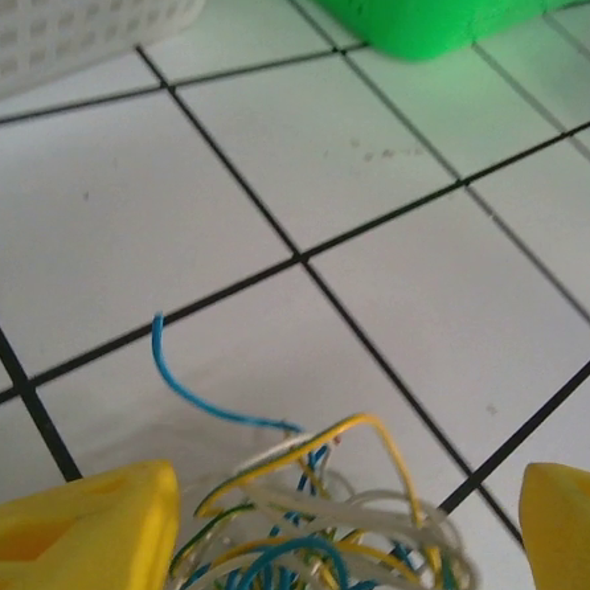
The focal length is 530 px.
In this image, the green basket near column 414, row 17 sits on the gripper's right.
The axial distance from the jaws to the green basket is two hundred twenty-six millimetres.
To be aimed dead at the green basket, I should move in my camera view up.
